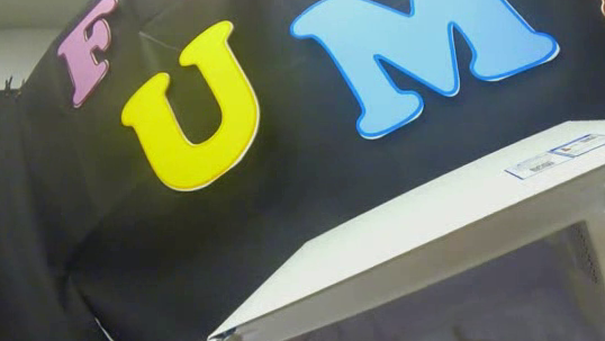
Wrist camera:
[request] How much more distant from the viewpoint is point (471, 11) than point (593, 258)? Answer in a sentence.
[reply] The depth of point (471, 11) exceeds that of point (593, 258) by 30.9 centimeters.
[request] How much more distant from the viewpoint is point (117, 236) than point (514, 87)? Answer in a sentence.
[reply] The depth of point (117, 236) exceeds that of point (514, 87) by 28.9 centimeters.
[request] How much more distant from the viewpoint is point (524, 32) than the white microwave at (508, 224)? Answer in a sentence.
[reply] The depth of point (524, 32) exceeds that of the white microwave at (508, 224) by 28.8 centimeters.
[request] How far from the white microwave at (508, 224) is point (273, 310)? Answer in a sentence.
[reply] Going straight from point (273, 310) to the white microwave at (508, 224) covers 15.2 centimeters.
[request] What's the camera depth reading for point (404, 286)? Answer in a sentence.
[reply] Relative to the camera, point (404, 286) sits at a depth of 18.9 centimeters.
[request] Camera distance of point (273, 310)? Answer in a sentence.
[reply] In this image, the depth of point (273, 310) is roughly 21.1 centimeters.
